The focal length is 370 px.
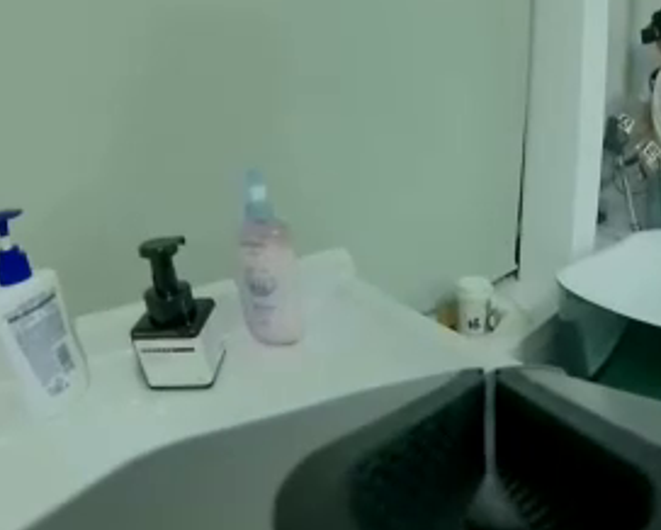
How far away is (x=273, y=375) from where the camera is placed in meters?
0.40

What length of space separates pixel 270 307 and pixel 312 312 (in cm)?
8.1

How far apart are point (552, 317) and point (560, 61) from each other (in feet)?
2.53

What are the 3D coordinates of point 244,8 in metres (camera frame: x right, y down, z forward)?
(-0.168, -0.391, 0.536)

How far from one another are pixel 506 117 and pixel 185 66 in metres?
0.81

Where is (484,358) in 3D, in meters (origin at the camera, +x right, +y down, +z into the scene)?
(0.140, 0.095, 0.335)

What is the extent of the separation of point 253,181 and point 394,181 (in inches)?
18.54

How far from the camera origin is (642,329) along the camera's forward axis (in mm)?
480

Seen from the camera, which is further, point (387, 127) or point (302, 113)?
point (387, 127)

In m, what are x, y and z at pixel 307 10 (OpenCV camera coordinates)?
(-0.071, -0.431, 0.579)

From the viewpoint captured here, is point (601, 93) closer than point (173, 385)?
No

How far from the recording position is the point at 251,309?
0.43 metres

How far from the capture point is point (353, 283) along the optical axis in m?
0.51

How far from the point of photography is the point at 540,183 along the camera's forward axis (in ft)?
3.21

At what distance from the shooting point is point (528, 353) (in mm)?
911

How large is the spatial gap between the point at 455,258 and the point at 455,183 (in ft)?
0.70

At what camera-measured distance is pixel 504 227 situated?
104.5 centimetres

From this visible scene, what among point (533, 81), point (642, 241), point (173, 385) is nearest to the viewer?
point (173, 385)

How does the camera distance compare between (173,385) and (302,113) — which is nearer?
(173,385)

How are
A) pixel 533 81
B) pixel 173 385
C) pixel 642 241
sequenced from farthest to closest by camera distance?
pixel 642 241, pixel 533 81, pixel 173 385

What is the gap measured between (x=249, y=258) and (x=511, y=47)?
92.1 cm

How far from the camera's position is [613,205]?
1449mm

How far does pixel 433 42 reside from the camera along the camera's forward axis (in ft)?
2.33
